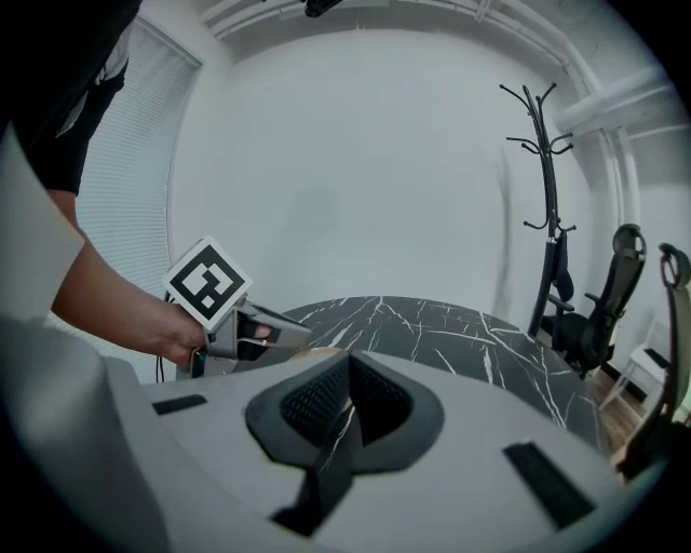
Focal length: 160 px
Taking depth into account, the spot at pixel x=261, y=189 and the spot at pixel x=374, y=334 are ninety-six centimetres apart.
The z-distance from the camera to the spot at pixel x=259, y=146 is seventy-five centimetres.
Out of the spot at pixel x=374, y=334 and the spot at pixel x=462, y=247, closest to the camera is the spot at pixel x=374, y=334.
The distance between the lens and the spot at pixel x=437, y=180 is seventy-two centimetres.
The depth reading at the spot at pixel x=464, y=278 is eighty centimetres.
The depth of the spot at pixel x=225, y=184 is eighty-one centimetres.
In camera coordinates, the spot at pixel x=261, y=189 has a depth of eighty-one centimetres.
